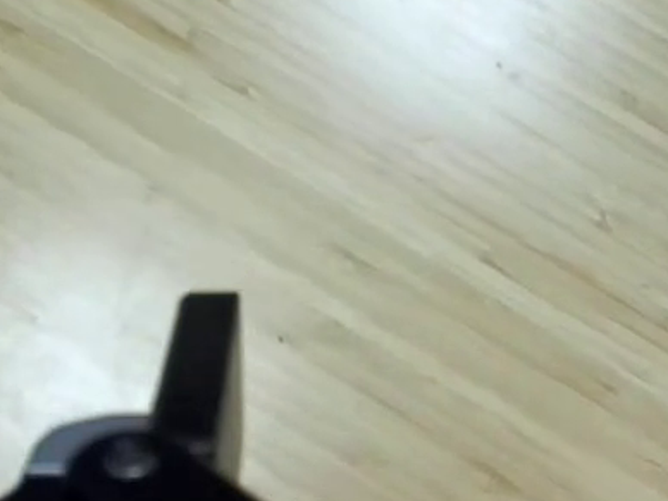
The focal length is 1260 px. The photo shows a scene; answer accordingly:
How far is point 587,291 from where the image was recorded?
452 mm

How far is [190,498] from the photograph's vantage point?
11.1 cm

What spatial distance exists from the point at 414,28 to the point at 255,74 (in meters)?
0.062

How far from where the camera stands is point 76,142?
443 mm

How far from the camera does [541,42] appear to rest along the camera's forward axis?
1.552 feet

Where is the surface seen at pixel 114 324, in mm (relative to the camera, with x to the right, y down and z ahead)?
(-74, 25, 429)

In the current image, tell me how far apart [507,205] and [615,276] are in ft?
0.153

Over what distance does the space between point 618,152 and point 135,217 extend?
179 millimetres

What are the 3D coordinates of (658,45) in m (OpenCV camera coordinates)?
(0.124, -0.079, 0.479)

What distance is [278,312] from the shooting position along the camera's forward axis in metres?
0.437

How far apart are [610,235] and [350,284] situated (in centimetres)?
9.8

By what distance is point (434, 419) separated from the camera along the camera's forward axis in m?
0.435

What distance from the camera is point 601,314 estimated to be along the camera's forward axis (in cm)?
45.1

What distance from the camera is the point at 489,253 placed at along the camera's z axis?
1.479 feet

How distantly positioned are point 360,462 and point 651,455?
0.102 metres

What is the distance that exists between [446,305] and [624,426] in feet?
0.244

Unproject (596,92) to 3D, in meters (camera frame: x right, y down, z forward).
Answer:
(0.099, -0.060, 0.471)

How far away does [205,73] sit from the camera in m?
0.454
